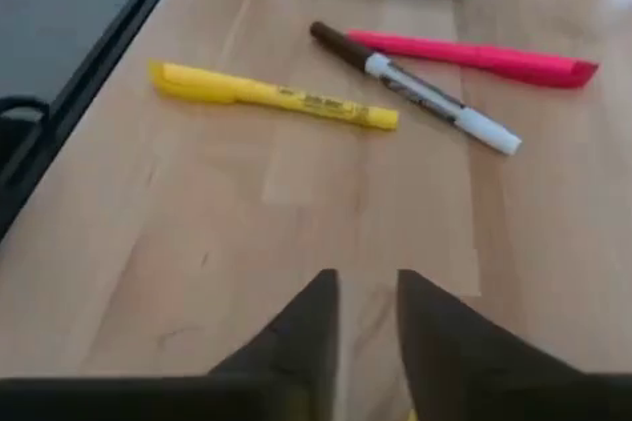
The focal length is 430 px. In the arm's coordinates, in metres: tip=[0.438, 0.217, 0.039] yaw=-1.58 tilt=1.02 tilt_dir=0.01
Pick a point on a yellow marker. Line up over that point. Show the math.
Yellow marker: pixel (273, 93)
Spot straight below the gripper: (363, 354)
Offset right in the image ≈ -0.040 m
Offset up in the image ≈ 0.127 m
Image right, in the arm's axes = (cos(yaw), sin(yaw)) = (cos(-1.58), sin(-1.58)) = (-0.009, -1.000)
Image up, in the arm's axes = (-sin(yaw), cos(yaw)) = (1.000, -0.009)
Move = offset right × image right + offset up × image up = -0.040 × (-0.009, -1.000) + 0.127 × (1.000, -0.009) = (0.127, 0.039) m
Target = tip + move = (0.438, 0.217) + (0.127, 0.039) = (0.565, 0.256) m
Distance to move = √(0.127² + 0.039²) = 0.133 m
Lined up to begin with (within 0.02 m)? 0.133 ≥ 0.02, so no
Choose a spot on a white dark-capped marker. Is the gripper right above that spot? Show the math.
White dark-capped marker: pixel (419, 93)
Spot straight below the gripper: (363, 354)
Offset right in the image ≈ 0.033 m
Offset up in the image ≈ 0.127 m
Image right, in the arm's axes = (cos(yaw), sin(yaw)) = (cos(-1.58), sin(-1.58)) = (-0.009, -1.000)
Image up, in the arm's axes = (-sin(yaw), cos(yaw)) = (1.000, -0.009)
Move = offset right × image right + offset up × image up = 0.033 × (-0.009, -1.000) + 0.127 × (1.000, -0.009) = (0.127, -0.034) m
Target = tip + move = (0.438, 0.217) + (0.127, -0.034) = (0.565, 0.183) m
Distance to move = √(0.127² + (-0.034)²) = 0.131 m
Lined up (within 0.02 m)? 0.131 ≥ 0.02, so no
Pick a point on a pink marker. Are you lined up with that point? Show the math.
Pink marker: pixel (479, 55)
Spot straight below the gripper: (363, 354)
Offset right in the image ≈ 0.070 m
Offset up in the image ≈ 0.159 m
Image right, in the arm's axes = (cos(yaw), sin(yaw)) = (cos(-1.58), sin(-1.58)) = (-0.009, -1.000)
Image up, in the arm's axes = (-sin(yaw), cos(yaw)) = (1.000, -0.009)
Move = offset right × image right + offset up × image up = 0.070 × (-0.009, -1.000) + 0.159 × (1.000, -0.009) = (0.158, -0.071) m
Target = tip + move = (0.438, 0.217) + (0.158, -0.071) = (0.596, 0.146) m
Distance to move = √(0.158² + (-0.071)²) = 0.173 m
Lined up (within 0.02 m)? 0.173 ≥ 0.02, so no
